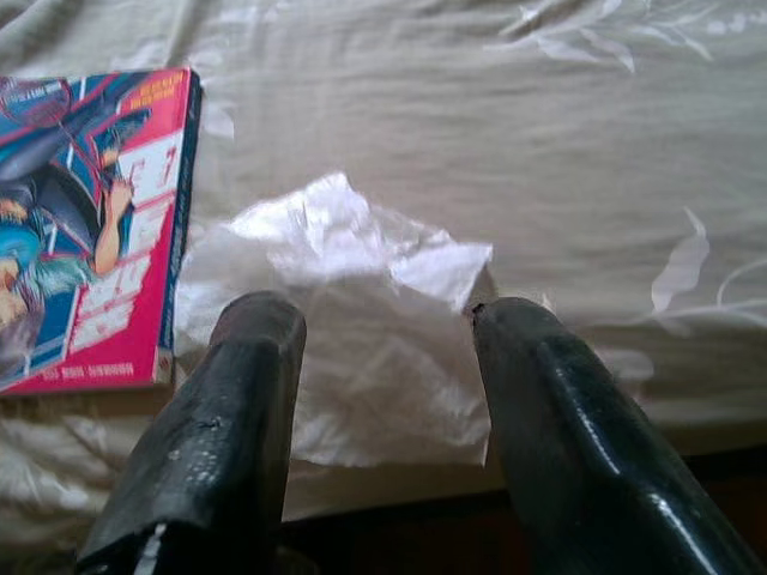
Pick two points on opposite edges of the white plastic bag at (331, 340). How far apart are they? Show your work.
Real span ~ 16.6 cm
Edges: (330, 464), (334, 174)
Apparent span = sqrt((334 - 330)**2 + (464 - 174)**2) = 290 px
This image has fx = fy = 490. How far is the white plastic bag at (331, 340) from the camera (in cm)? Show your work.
Distance = focal length * real span / apparent span = 490 * 16.6 / 290 = 28.0 cm
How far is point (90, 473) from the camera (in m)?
0.251
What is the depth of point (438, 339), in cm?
26.5
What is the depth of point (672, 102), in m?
0.326
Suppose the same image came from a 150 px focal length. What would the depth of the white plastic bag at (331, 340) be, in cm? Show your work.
Distance = focal length * real span / apparent span = 150 * 16.6 / 290 = 8.6 cm
